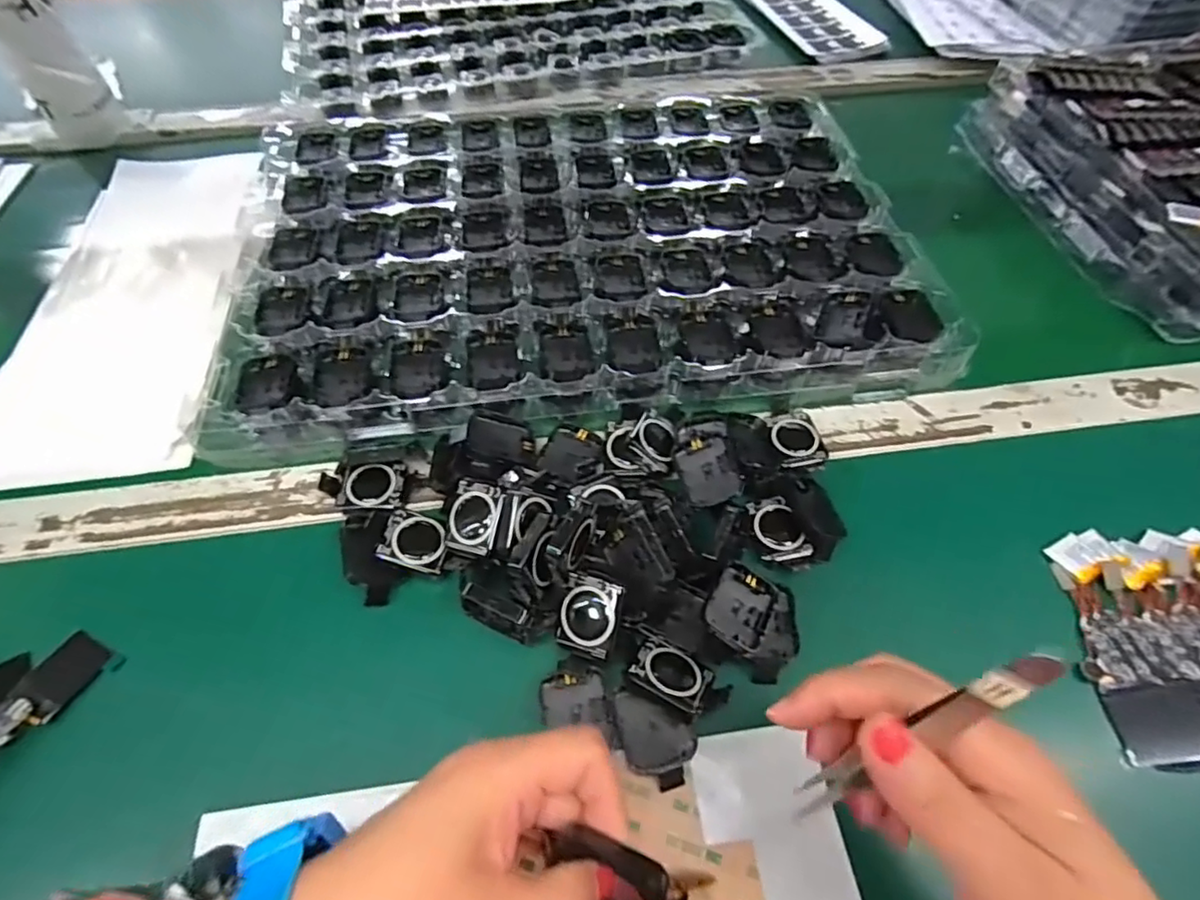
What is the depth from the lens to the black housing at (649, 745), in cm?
28.2
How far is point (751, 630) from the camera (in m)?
0.300
